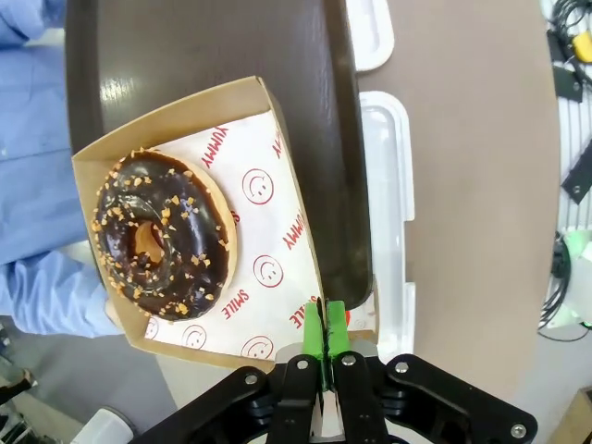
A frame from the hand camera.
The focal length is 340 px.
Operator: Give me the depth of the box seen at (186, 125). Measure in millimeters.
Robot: ~156 millimeters
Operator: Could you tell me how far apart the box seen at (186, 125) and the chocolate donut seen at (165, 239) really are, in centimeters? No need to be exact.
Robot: ~6 centimeters
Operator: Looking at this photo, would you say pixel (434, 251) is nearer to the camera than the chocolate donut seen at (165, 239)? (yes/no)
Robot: No
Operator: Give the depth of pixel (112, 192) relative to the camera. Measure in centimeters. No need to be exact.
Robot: ~16 centimeters
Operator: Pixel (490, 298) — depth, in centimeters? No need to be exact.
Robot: ~48 centimeters
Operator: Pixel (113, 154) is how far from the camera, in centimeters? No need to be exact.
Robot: ~18 centimeters
